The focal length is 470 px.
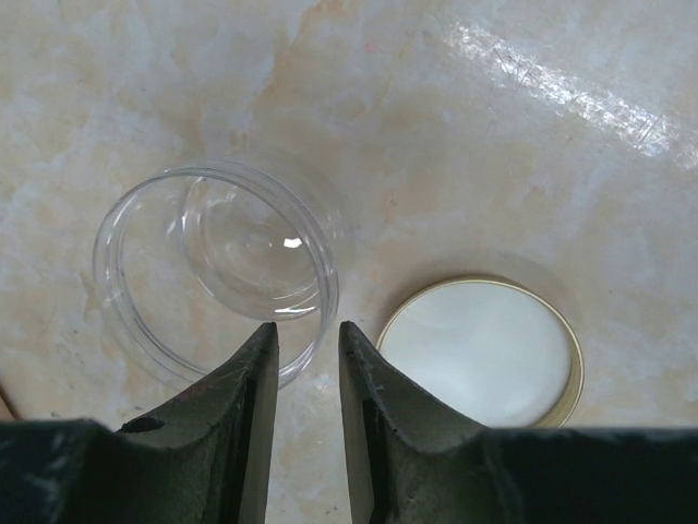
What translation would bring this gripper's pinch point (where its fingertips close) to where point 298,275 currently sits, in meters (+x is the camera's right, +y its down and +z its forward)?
(-0.010, -0.015, 0.063)

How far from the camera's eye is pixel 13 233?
0.744 ft

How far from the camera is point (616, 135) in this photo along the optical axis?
177 millimetres

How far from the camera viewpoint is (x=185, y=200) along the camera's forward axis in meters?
0.208

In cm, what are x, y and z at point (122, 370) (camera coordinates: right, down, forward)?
(-12.0, 5.8, 24.3)

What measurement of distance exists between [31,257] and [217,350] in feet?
0.353

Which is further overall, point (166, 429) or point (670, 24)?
point (670, 24)

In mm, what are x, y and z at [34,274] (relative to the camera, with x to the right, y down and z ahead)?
(-162, 6, 232)

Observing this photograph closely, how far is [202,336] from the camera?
0.229 metres

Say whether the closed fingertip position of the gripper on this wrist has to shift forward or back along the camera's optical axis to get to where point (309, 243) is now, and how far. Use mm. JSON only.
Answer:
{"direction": "forward", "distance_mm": 58}

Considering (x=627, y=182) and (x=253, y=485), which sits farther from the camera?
(x=627, y=182)

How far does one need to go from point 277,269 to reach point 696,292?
169 millimetres

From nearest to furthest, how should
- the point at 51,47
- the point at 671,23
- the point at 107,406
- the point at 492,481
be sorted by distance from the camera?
the point at 492,481 → the point at 671,23 → the point at 51,47 → the point at 107,406

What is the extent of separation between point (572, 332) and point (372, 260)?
85mm

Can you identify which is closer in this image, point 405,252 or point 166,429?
point 166,429

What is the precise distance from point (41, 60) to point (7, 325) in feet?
0.466

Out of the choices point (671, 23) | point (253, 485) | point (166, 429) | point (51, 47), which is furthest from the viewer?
point (51, 47)

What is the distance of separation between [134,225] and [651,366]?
0.768ft

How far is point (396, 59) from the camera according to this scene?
0.179 m

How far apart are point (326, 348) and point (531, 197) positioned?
0.361 feet

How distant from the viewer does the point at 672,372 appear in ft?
0.658

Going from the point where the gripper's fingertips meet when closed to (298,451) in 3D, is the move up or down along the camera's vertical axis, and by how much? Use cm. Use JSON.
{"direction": "down", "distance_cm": 7.6}

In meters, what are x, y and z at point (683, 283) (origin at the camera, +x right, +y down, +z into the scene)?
(0.129, 0.008, 0.189)

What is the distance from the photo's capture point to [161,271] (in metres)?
0.221

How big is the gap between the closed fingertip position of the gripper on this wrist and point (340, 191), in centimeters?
7.1

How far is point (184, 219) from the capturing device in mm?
211

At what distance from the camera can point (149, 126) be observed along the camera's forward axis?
0.200 m
